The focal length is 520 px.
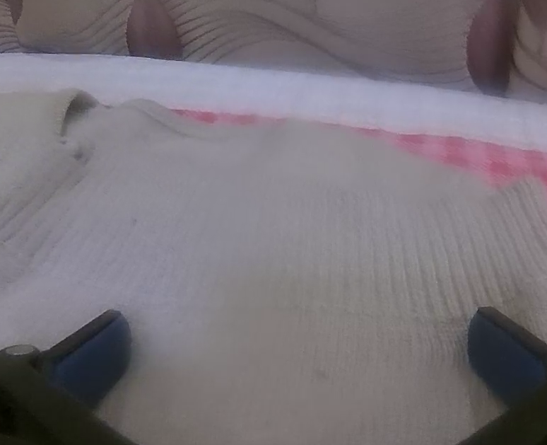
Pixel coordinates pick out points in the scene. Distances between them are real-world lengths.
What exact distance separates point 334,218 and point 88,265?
83mm

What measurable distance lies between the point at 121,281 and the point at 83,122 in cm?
17.0

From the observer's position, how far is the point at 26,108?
285 mm

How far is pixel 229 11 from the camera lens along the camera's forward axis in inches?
15.42

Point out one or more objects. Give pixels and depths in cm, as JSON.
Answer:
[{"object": "small cream knitted sweater", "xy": [234, 230], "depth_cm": 17.5}]

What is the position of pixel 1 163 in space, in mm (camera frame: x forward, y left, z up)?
(210, 120, 25)

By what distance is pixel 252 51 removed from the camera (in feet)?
1.329

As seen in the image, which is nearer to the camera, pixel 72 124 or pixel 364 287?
pixel 364 287

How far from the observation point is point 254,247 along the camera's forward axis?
0.167 m

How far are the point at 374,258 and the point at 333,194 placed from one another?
4.2 cm

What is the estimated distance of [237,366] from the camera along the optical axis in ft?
0.429

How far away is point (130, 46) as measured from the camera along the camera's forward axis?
1.406 feet

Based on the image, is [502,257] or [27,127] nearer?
[502,257]

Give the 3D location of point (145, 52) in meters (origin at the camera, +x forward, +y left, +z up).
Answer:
(0.429, 0.111, 0.145)

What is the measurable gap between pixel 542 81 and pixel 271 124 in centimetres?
20.2

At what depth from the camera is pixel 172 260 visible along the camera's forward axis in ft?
0.534

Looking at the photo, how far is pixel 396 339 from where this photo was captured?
0.136 metres

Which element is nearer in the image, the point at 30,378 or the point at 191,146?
the point at 30,378
